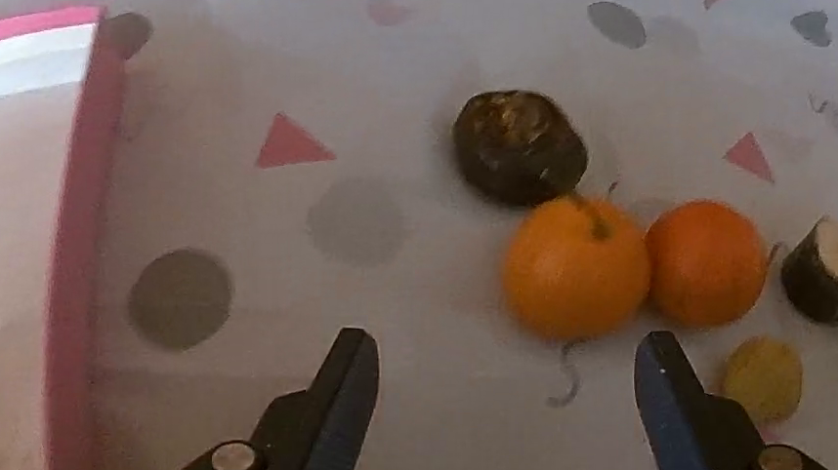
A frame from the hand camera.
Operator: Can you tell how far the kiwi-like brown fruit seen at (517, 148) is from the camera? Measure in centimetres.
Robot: About 18.5 centimetres.
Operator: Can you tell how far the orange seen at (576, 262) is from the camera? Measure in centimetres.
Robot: About 15.3 centimetres.
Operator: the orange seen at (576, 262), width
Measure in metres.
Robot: My estimate is 0.040 metres.
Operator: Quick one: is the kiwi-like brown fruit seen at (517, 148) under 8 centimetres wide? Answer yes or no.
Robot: yes
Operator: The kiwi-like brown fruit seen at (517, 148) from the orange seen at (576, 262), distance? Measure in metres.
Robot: It's about 0.047 metres.
